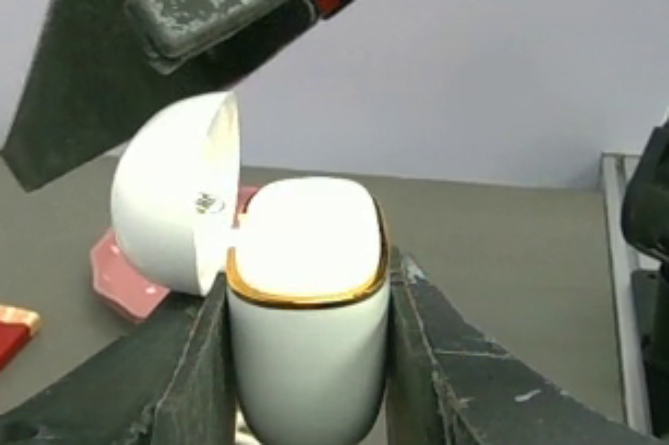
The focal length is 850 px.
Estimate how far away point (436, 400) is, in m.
0.086
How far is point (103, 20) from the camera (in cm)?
23.6
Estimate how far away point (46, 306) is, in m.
0.615
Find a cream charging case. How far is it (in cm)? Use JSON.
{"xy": [306, 254], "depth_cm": 11.4}
